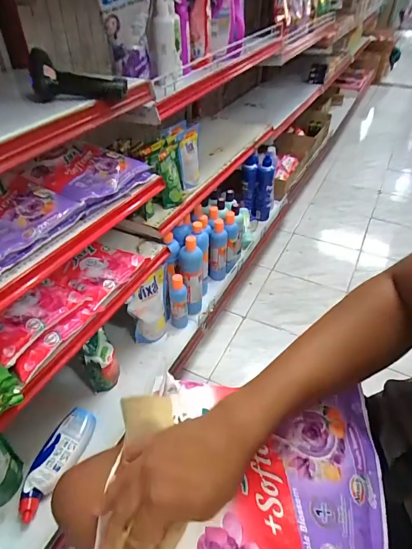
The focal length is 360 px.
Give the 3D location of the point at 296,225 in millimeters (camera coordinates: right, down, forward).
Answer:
(427, -230, 1755)

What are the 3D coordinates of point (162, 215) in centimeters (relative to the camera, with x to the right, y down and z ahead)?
(-12.2, -16.1, 100.5)

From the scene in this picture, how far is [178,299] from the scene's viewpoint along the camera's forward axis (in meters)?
1.04

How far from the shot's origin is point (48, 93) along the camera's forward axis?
1.975ft

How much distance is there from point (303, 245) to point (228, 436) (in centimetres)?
141.0

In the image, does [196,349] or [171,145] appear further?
[196,349]

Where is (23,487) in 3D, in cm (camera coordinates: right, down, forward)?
(-38.1, 44.6, 71.5)

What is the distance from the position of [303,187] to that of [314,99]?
0.63 m

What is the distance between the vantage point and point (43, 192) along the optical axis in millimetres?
674

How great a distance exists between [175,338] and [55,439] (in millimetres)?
425

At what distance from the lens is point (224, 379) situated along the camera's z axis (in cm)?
110.4

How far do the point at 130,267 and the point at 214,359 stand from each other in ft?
1.46

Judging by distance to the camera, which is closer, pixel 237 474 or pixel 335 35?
pixel 237 474

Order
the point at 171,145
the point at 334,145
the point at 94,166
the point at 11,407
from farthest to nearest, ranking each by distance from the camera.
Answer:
the point at 334,145 → the point at 171,145 → the point at 94,166 → the point at 11,407

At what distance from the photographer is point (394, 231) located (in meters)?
1.74

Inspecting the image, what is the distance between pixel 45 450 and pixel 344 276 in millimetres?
1202

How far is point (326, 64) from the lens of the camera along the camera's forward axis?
2248 millimetres

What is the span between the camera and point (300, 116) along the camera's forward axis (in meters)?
2.03

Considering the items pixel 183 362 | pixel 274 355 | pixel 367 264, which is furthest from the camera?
pixel 367 264

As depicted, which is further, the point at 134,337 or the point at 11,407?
the point at 134,337

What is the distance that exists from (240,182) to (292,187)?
1.127 feet

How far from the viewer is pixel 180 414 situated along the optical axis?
1.264 feet

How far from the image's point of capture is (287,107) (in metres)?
1.99
